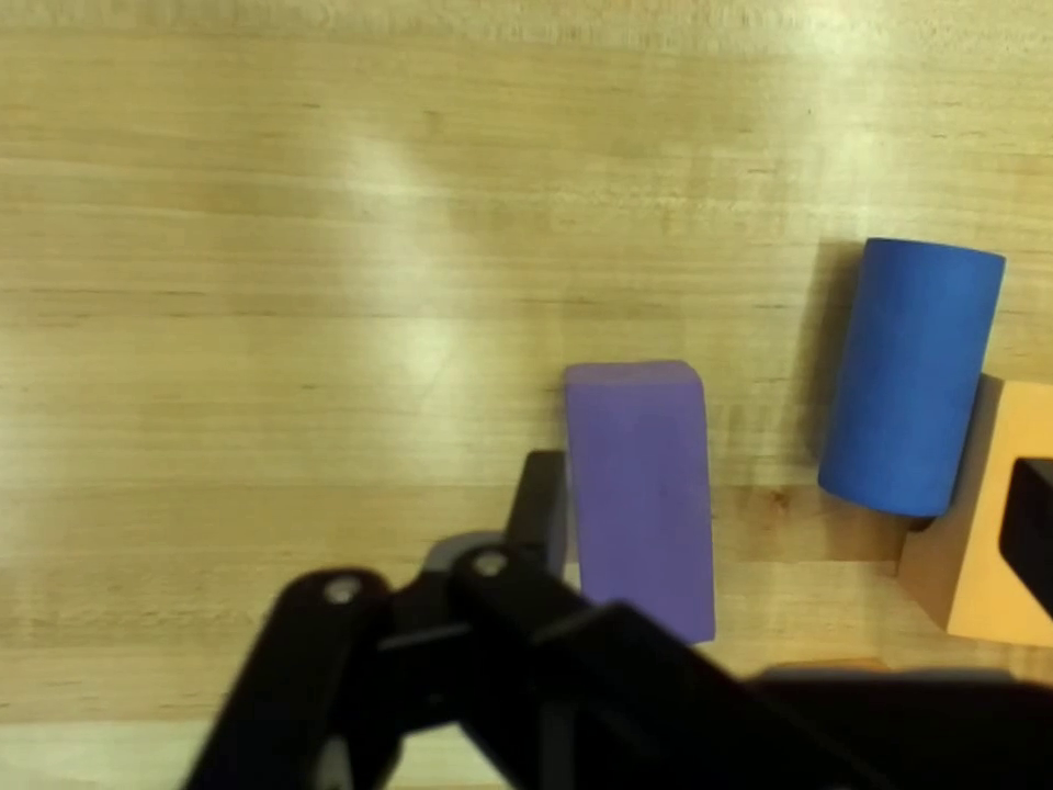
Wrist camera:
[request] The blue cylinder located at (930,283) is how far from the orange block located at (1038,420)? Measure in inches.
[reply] 2.0 inches
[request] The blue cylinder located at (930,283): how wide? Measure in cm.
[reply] 3.7 centimeters
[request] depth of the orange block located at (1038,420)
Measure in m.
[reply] 0.222 meters
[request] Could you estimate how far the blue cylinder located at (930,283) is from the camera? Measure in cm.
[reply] 21.5 centimeters
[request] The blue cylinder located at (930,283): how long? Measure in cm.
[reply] 7.4 centimeters
